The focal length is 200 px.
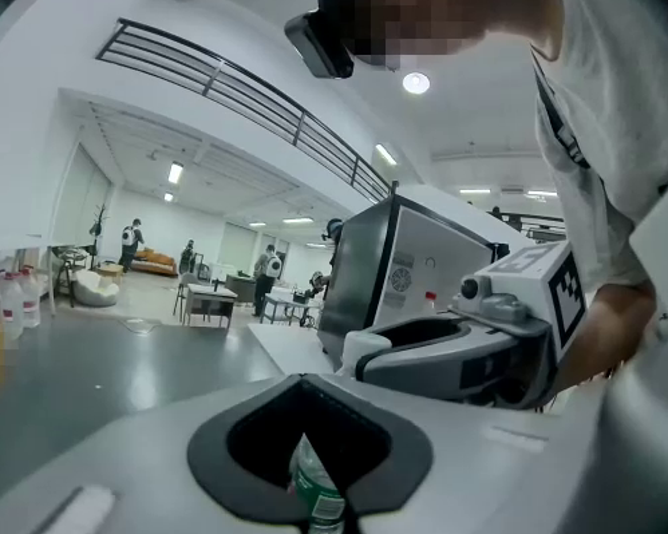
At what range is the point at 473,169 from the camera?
590.0 centimetres

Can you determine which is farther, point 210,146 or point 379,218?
point 210,146

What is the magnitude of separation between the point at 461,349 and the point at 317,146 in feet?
13.379

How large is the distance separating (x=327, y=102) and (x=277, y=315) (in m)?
4.360

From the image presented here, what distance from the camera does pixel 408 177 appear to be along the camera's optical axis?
6636 millimetres

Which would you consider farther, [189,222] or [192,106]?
[189,222]

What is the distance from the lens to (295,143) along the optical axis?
3.007 metres

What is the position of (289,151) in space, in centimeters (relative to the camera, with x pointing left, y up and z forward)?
(62.9, 177.2, 279.8)

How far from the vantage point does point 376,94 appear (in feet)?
13.049

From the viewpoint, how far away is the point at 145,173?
11.657ft

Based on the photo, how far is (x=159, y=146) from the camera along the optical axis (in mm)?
2481

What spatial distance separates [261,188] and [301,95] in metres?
2.005

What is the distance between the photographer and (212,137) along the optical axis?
6.487 ft

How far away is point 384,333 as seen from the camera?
0.548 feet

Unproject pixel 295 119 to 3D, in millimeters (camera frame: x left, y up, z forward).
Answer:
(587, 2544, 2990)

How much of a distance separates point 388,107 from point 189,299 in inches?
236.15

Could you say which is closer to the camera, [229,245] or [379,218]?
[379,218]
